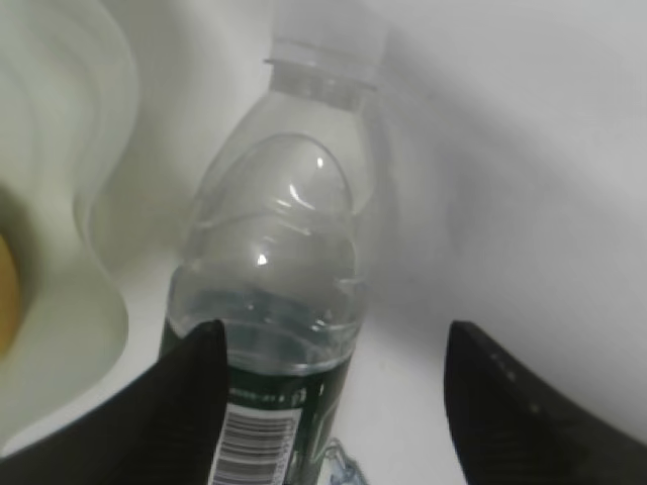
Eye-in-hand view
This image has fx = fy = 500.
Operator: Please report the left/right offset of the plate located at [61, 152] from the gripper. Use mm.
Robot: 94 left
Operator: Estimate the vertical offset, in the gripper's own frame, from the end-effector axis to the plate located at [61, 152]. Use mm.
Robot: 34 up
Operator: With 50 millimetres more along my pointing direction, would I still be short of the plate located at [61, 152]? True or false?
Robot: true
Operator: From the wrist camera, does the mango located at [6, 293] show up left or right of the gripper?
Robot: left
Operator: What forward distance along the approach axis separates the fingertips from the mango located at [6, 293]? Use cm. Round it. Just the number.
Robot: 5
